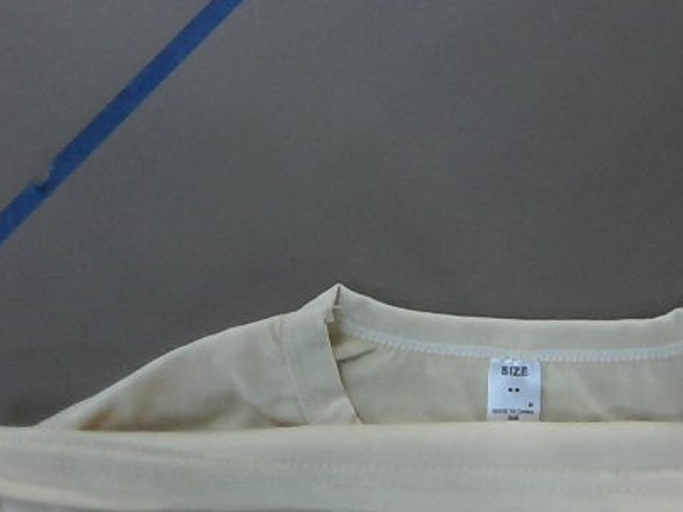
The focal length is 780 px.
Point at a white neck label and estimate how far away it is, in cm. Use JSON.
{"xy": [514, 385], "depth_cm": 30.5}
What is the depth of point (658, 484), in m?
0.292
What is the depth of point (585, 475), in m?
0.296
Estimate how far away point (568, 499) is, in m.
0.297
